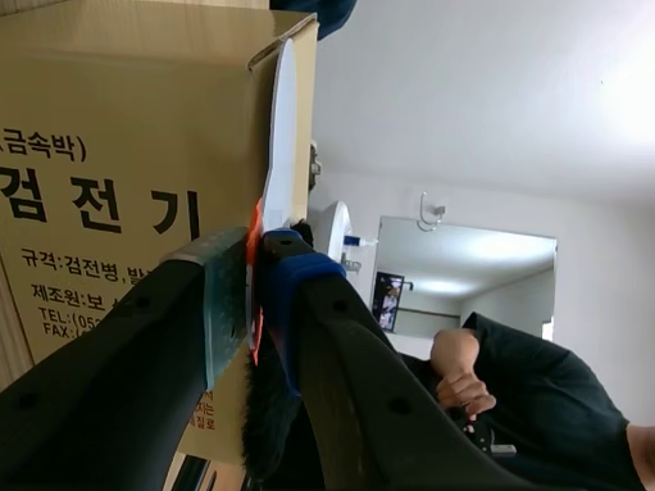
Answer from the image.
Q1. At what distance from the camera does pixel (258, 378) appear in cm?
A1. About 18.7 centimeters.

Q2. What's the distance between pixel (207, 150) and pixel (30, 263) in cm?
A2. About 9.3 centimeters.

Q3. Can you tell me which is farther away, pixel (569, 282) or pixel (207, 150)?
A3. Pixel (569, 282).

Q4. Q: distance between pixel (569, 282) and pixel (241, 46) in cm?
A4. About 256.5 centimeters.

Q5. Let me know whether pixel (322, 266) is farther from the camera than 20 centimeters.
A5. No.

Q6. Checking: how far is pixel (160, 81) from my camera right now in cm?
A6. About 13.6 centimeters.

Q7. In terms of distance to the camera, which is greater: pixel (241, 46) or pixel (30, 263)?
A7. Pixel (30, 263).

